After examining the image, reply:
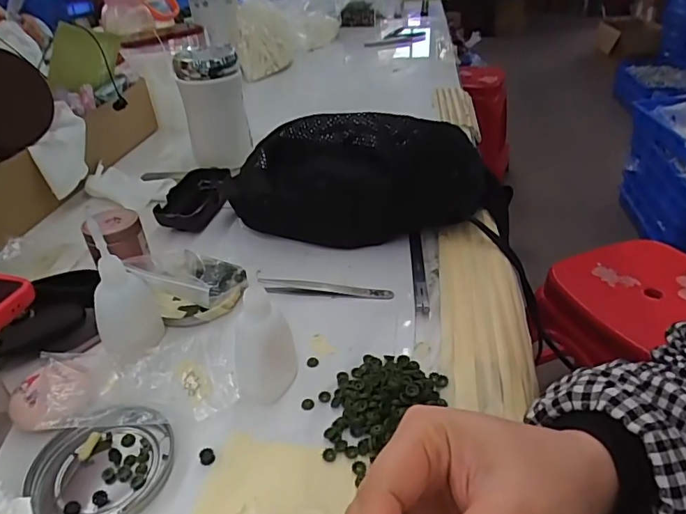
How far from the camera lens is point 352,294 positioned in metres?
0.413

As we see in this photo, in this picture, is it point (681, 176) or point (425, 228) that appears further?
point (681, 176)

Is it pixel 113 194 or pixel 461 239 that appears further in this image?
pixel 113 194

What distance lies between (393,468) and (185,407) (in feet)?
0.613

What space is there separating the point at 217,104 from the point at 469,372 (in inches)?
17.11

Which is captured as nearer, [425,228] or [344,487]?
[344,487]

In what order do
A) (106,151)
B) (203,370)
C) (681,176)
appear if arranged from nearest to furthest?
(203,370), (106,151), (681,176)

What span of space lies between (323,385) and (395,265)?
0.144 metres

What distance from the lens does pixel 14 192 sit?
1.734ft

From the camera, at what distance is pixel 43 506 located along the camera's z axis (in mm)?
273

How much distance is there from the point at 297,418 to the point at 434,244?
0.227m

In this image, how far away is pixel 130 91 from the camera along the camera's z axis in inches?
27.66

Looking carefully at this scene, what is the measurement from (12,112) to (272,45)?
0.552 meters

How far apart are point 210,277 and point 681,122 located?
1895 millimetres

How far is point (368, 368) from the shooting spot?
1.106ft

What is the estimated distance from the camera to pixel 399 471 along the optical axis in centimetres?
18.6

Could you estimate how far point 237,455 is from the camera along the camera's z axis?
29.6 cm

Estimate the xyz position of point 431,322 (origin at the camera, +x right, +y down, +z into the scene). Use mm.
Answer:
(69, 51, 381)

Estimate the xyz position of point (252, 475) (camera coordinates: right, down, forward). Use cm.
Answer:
(-5.3, 12.8, 28.6)

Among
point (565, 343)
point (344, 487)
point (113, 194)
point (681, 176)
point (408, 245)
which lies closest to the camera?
point (344, 487)

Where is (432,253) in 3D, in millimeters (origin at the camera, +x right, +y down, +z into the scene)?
(85, -3, 461)

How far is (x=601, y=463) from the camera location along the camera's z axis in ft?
0.707

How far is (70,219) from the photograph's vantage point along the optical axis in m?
0.579
